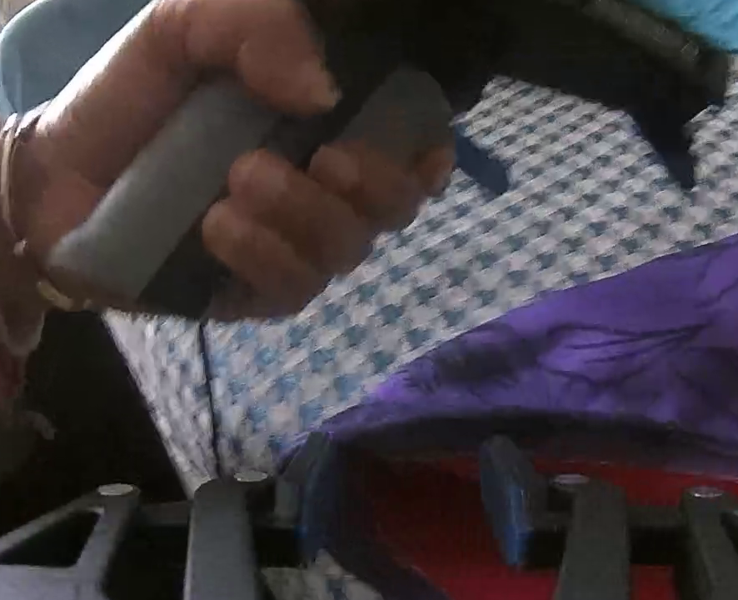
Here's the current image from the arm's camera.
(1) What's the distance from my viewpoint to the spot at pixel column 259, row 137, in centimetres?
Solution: 15.1 centimetres
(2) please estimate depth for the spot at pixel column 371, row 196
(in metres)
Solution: 0.162 metres
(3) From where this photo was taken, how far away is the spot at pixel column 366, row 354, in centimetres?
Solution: 29.9 centimetres
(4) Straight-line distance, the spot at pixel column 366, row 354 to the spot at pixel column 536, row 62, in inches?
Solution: 6.5 inches
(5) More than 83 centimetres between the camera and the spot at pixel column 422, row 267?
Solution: No
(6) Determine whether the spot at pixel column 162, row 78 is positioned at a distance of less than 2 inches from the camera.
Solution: No
